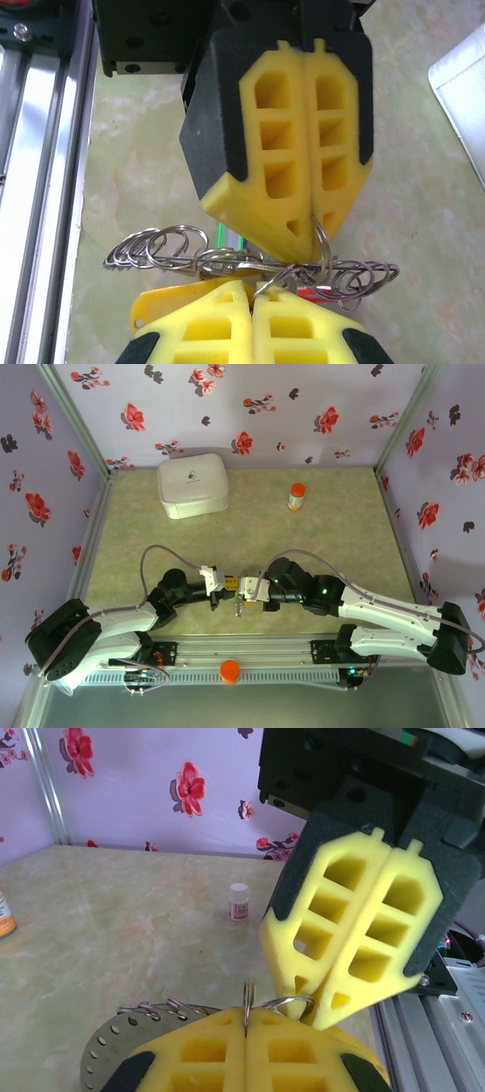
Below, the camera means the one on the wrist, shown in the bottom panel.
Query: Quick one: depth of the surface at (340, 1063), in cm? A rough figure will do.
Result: Looks like 6 centimeters.
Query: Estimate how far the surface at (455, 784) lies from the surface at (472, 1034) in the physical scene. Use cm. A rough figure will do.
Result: approx 29 centimeters
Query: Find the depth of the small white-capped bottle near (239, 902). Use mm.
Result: Its depth is about 439 millimeters.
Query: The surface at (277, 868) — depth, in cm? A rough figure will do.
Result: Roughly 63 centimeters.
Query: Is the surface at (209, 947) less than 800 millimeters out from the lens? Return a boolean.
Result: true
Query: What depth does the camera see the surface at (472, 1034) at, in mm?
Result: I'd estimate 277 millimeters.
